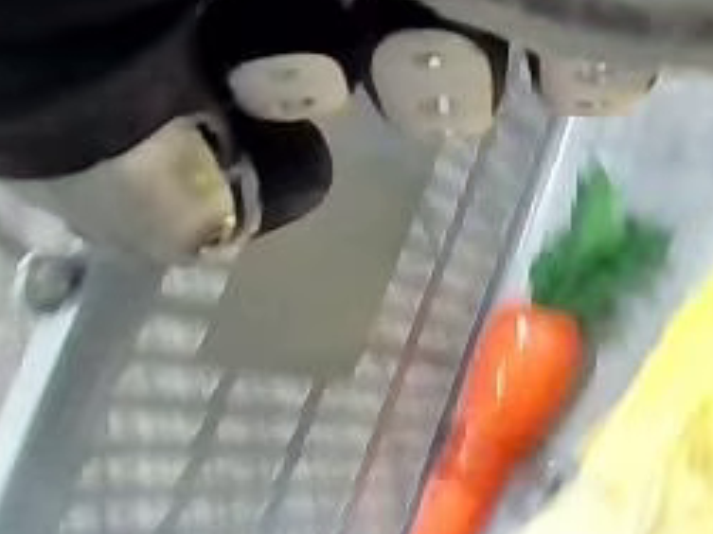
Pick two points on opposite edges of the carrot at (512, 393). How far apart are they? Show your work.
Real span ≈ 3.9 cm
Endpoints: (470, 365), (555, 421)
Span in pixels = √((555 − 470)² + (421 − 365)²) = 102 px
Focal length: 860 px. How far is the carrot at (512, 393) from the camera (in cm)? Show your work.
Distance from the camera = focal length × real span ÷ span in pixels = 860 × 3.9 ÷ 102 = 32.9 cm
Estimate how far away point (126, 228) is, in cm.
10.2
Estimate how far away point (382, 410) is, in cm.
33.0
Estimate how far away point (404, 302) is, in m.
0.330
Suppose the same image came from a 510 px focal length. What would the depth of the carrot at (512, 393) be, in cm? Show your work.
Distance from the camera = focal length × real span ÷ span in pixels = 510 × 3.9 ÷ 102 = 19.5 cm
